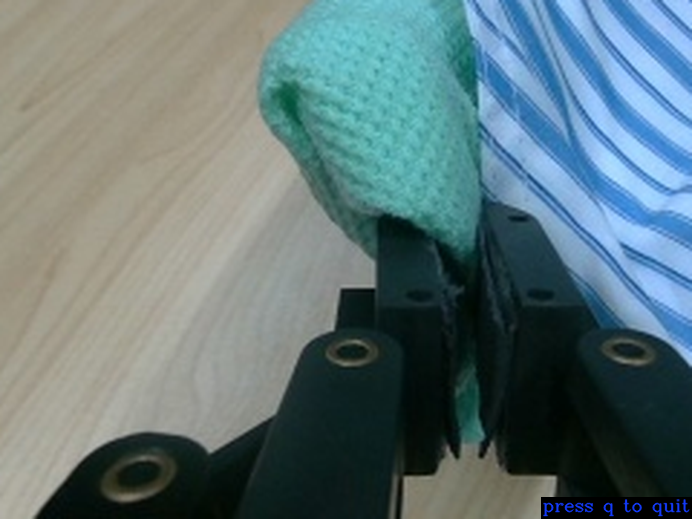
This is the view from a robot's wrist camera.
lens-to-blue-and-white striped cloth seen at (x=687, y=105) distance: 0.119 meters
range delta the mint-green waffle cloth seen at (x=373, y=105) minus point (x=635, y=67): -0.028 meters
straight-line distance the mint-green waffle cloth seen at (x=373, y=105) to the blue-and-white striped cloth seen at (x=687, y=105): 0.069 meters
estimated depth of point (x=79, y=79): 0.276 meters
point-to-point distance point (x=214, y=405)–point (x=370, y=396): 0.150 meters
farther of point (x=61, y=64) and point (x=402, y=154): Point (x=61, y=64)
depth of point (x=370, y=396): 0.064 meters
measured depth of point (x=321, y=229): 0.226 meters
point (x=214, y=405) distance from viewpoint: 0.203 meters
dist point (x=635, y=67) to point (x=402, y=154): 0.063 meters
